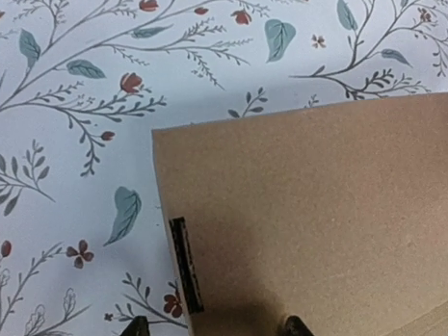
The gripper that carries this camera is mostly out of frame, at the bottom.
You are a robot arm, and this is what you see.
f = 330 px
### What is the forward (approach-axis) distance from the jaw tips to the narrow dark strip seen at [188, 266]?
1.3 centimetres

